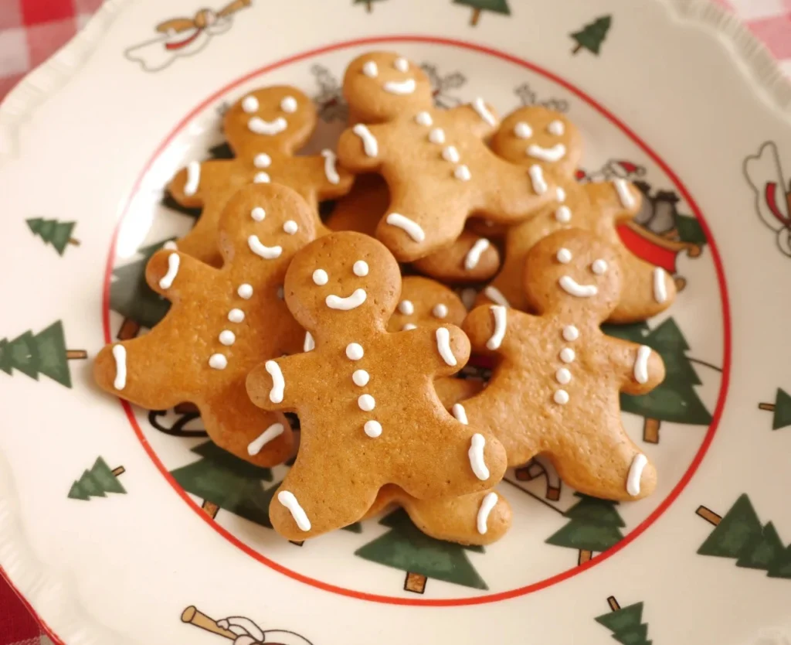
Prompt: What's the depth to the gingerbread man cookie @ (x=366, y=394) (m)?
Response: approx. 0.287 metres

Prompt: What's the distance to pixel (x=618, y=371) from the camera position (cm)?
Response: approx. 30.5 centimetres

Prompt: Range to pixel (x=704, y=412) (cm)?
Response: approx. 31.4 centimetres

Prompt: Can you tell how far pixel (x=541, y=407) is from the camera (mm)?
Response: approx. 299 millimetres

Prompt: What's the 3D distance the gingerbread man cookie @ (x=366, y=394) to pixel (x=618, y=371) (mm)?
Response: approx. 72 millimetres

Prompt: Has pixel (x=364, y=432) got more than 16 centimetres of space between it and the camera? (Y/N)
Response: Y

